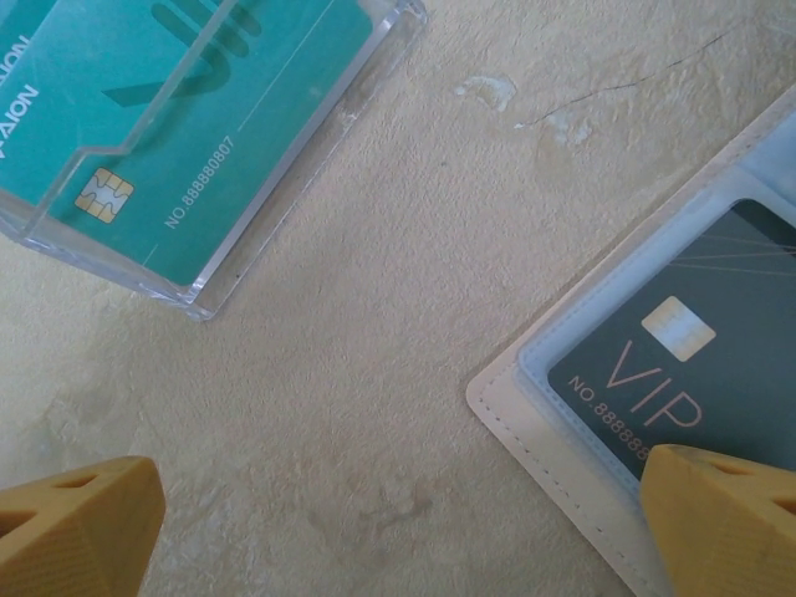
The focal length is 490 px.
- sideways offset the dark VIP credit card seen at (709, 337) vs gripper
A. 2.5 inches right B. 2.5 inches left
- A
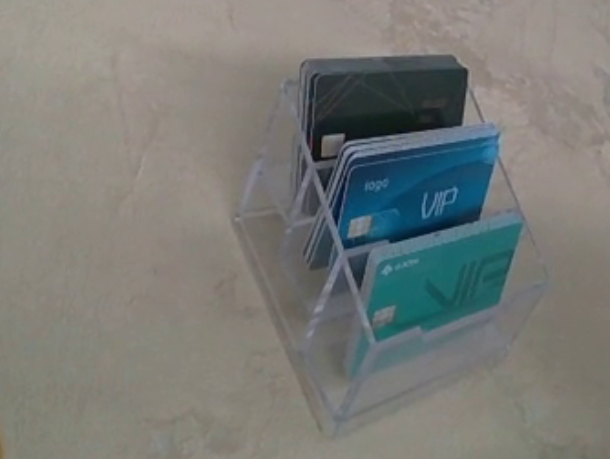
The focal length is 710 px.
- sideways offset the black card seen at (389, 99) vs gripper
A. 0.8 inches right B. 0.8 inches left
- A
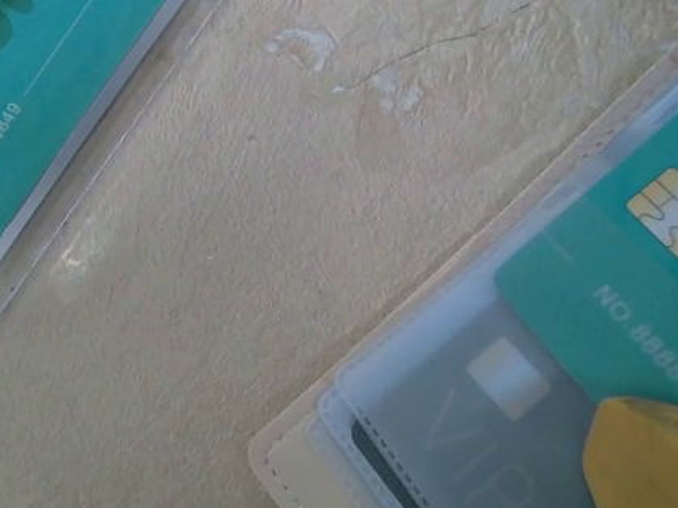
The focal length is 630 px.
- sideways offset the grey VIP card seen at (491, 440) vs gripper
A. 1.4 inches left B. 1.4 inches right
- B
